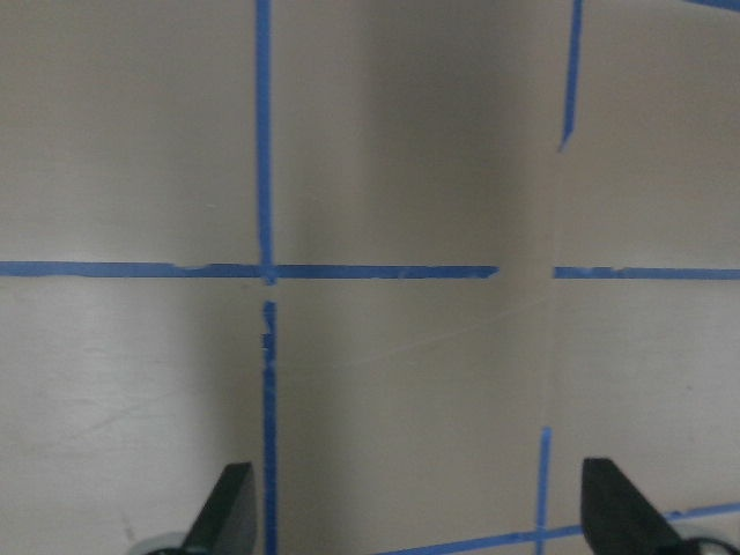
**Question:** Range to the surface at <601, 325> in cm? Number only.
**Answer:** 46.3

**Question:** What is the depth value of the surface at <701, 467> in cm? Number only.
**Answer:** 50.8

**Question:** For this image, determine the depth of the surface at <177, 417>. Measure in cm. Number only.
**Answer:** 39.9

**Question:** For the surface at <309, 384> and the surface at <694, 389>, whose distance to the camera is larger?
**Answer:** surface at <694, 389>

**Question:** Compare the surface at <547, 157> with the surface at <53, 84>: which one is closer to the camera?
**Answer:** surface at <53, 84>

